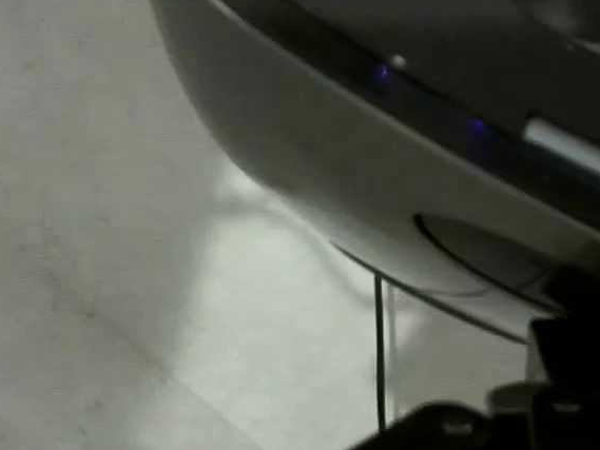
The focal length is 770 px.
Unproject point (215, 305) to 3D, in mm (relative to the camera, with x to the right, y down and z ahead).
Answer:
(-72, 71, 692)

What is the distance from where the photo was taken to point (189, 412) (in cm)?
77.9

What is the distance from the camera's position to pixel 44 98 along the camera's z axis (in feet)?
2.069

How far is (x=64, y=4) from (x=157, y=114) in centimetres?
9.3

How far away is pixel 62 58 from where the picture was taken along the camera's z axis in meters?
0.606

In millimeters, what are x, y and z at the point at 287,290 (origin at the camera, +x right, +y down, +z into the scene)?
(-10, 56, 659)

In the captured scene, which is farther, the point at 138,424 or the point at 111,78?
the point at 138,424

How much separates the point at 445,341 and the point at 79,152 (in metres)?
0.331

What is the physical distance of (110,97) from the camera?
2.005ft

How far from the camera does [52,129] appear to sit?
2.111ft

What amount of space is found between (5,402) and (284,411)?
0.308m

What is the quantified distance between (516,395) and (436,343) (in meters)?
0.522

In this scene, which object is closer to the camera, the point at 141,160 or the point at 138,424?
the point at 141,160

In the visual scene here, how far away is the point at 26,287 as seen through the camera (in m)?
0.750

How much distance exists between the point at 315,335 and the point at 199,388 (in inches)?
5.82

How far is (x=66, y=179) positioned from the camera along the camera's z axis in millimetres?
667

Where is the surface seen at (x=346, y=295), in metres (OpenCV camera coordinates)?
(0.039, 0.059, 0.642)

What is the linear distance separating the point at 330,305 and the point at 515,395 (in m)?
0.519

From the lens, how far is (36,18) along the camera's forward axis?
23.43 inches

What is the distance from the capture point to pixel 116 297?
724 millimetres
